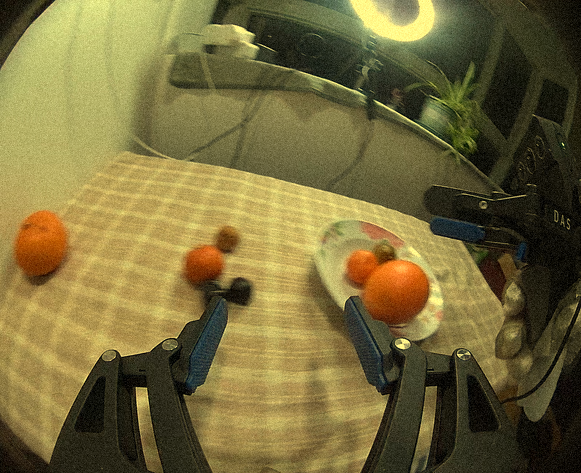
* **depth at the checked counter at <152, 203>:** 25.0 cm
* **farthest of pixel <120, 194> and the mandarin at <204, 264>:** pixel <120, 194>
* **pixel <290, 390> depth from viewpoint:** 14.7 cm
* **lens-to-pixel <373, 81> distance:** 42.0 cm
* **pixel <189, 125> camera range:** 43.0 cm
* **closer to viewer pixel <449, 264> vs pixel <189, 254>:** pixel <189, 254>
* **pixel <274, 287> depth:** 22.0 cm
